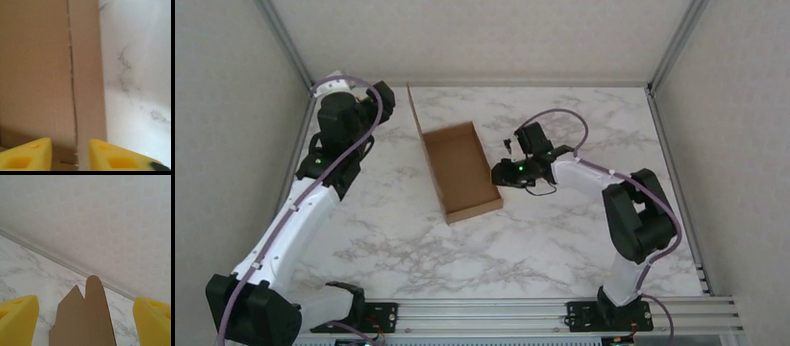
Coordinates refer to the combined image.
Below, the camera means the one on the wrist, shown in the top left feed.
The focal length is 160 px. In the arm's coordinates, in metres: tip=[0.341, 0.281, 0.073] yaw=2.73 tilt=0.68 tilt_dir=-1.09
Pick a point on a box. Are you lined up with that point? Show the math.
Box: at (32, 67)
Spot straight below the gripper: (104, 124)
Error right in the picture ≈ -0.074 m
Error up in the picture ≈ 0.052 m
Picture right, in the arm's axes = (cos(yaw), sin(yaw)) = (cos(2.73), sin(2.73)) = (-0.916, 0.400)
Picture up, in the arm's axes = (-sin(yaw), cos(yaw)) = (-0.400, -0.916)
Move = error right × picture right + error up × picture up = -0.074 × (-0.916, 0.400) + 0.052 × (-0.400, -0.916) = (0.047, -0.077) m
Goal = tip + move = (0.341, 0.281) + (0.047, -0.077) = (0.388, 0.204) m
Distance to move = √(0.047² + (-0.077)²) = 0.090 m
Lined up (within 0.02 m)? 0.090 ≥ 0.02, so no
